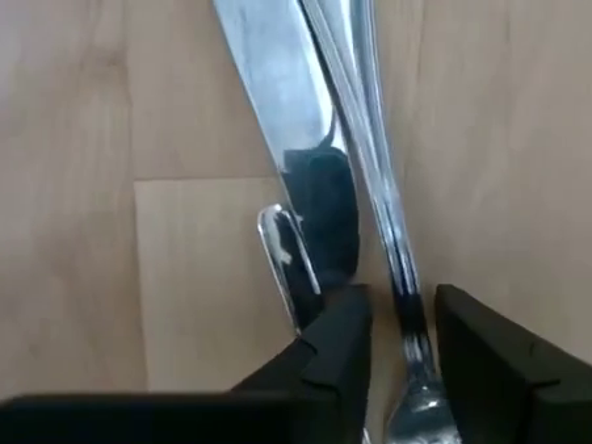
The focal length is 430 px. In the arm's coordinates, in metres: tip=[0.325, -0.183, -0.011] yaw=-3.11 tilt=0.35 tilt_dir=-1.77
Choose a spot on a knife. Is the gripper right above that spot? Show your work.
Knife: at (278, 91)
Going straight down, the gripper lands at: (400, 309)
Gap right in the image ~ -0.028 m
Gap up in the image ~ 0.051 m
Image right, in the arm's axes = (cos(yaw), sin(yaw)) = (cos(-3.11), sin(-3.11)) = (-1.000, -0.032)
Image up, in the arm's axes = (-sin(yaw), cos(yaw)) = (0.032, -1.000)
Move = gap right * image right + gap up * image up = -0.028 * (-1.000, -0.032) + 0.051 * (0.032, -1.000) = (0.030, -0.050) m
New position = tip + move = (0.325, -0.183) + (0.030, -0.050) = (0.355, -0.233) m
Length of the move = sqrt(0.030**2 + (-0.050)**2) = 0.058 m
Lined up (within 0.02 m)? 0.058 >= 0.02, so no
